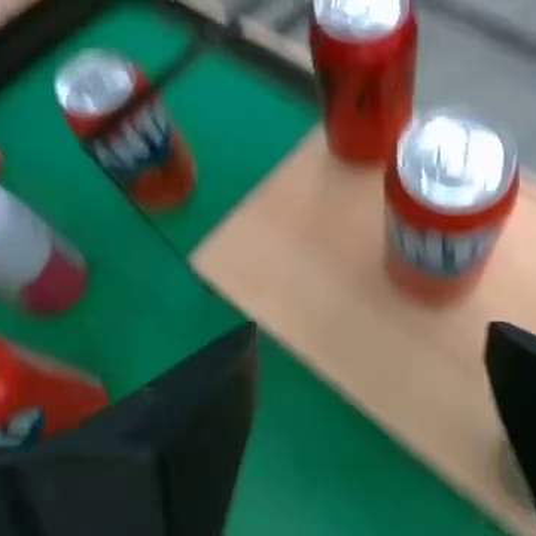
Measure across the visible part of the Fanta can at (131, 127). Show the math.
Real size ≈ 6.2 cm
Edges: (91, 154), (163, 106)
Apparent size = sqrt((163 - 91)^2 + (154 - 106)^2) = 87 px
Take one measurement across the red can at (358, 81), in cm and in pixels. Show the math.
Real size ≈ 5.8 cm
Edges: (319, 81), (413, 81)
Apparent size = 413 - 319 = 94 px
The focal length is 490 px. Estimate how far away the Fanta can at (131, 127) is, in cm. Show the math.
Depth = focal length * real size / apparent size = 490 * 6.2 / 87 = 34.9 cm
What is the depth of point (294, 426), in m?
0.342
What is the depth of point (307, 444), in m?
0.336
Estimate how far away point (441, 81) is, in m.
1.517
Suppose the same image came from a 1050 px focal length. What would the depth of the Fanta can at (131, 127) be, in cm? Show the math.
Depth = focal length * real size / apparent size = 1050 * 6.2 / 87 = 74.8 cm
